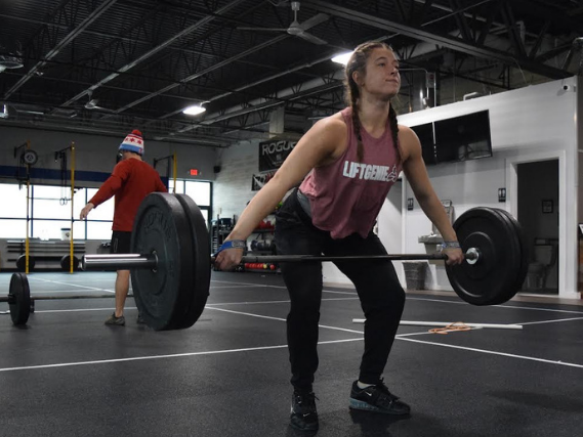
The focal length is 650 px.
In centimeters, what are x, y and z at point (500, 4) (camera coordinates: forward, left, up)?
(744, -243, 249)

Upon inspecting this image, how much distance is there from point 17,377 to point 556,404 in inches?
78.0

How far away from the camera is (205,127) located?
16084 mm

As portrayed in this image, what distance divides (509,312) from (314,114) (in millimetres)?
9339

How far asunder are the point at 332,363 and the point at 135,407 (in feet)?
3.34

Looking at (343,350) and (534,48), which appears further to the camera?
(534,48)

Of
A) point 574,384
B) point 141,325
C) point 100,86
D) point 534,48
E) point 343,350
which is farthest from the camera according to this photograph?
point 100,86

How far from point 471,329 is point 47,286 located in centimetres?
631

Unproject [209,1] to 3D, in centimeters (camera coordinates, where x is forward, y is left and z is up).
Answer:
(825, 103, 275)

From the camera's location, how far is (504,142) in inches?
295

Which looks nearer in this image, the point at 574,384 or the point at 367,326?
the point at 367,326

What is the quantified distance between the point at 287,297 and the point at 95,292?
210 cm

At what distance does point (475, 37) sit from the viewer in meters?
8.77

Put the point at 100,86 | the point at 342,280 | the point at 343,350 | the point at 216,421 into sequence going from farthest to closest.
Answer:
the point at 100,86 → the point at 342,280 → the point at 343,350 → the point at 216,421

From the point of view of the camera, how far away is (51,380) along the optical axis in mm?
2501

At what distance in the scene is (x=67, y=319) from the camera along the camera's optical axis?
4485 millimetres

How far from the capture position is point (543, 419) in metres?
1.92

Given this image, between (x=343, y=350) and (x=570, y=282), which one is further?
(x=570, y=282)

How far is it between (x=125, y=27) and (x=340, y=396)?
821 centimetres

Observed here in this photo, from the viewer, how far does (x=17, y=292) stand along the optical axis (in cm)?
400

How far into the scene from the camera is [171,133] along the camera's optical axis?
15490mm

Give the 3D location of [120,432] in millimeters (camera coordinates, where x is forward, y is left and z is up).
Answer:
(1803, 469, -588)

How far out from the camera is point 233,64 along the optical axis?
1121 centimetres
